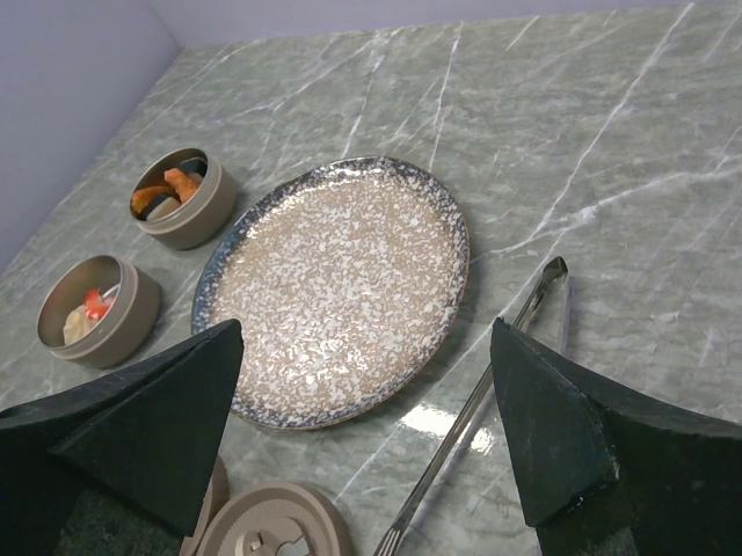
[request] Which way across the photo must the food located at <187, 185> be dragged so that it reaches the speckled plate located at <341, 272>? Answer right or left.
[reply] Right.
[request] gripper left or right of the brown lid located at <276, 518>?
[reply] Right.
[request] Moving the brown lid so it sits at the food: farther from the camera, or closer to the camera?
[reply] Farther.
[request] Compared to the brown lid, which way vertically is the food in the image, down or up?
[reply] Up.
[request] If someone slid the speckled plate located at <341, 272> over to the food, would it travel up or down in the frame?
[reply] Up.
